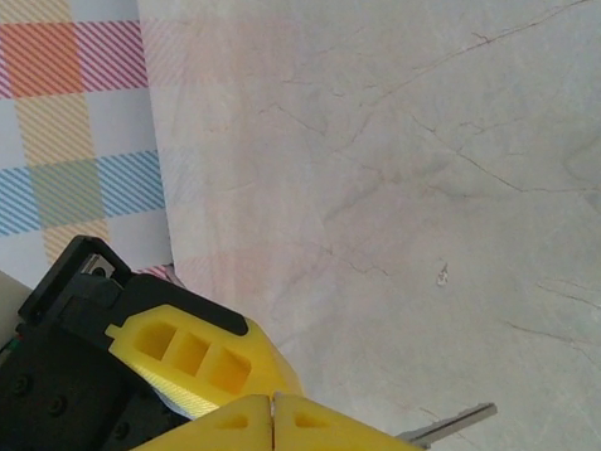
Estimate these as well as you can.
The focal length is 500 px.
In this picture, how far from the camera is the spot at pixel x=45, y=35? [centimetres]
60.8
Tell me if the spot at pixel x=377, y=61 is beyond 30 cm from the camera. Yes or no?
No.
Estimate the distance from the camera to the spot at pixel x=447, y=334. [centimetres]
21.3
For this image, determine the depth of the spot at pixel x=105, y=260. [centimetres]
16.7
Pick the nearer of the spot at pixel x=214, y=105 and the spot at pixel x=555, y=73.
spot at pixel x=555, y=73
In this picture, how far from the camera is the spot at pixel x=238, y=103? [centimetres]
36.9
